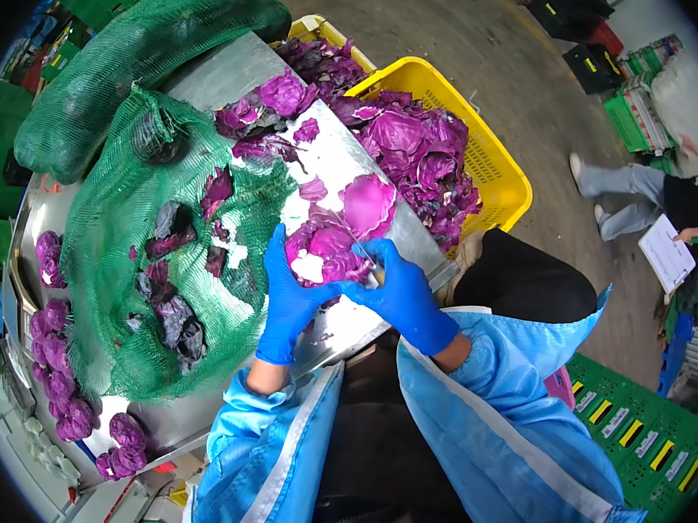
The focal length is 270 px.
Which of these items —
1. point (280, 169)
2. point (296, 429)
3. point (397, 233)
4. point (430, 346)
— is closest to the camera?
point (296, 429)

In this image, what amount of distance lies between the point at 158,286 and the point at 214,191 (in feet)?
0.741

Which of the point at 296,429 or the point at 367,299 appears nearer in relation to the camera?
the point at 296,429

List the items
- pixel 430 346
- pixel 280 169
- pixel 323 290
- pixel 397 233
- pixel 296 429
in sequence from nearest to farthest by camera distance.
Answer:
pixel 296 429
pixel 430 346
pixel 323 290
pixel 280 169
pixel 397 233

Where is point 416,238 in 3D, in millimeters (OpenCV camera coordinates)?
(118, -41, 462)

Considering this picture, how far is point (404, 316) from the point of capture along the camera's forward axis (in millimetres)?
314

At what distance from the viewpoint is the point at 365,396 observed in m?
0.297

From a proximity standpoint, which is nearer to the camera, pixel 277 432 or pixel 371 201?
pixel 277 432

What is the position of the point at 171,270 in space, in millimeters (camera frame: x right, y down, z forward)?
(-316, 16, 402)

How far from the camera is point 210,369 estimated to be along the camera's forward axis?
41.1 centimetres

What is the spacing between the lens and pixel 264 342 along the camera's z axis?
32.9cm

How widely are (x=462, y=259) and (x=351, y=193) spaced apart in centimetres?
35.5

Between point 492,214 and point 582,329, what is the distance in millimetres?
659

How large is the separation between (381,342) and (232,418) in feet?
0.842

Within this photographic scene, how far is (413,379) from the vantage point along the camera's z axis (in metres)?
0.270

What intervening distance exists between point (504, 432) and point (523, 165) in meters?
1.552

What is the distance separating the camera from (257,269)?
0.393m

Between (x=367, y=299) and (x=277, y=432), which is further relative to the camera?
(x=367, y=299)

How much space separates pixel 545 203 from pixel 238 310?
163.7 cm

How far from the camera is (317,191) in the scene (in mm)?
449

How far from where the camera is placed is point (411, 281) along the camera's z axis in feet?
1.074

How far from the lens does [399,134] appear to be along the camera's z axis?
22.28 inches

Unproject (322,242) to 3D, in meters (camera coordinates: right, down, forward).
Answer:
(-0.037, -0.027, 0.364)
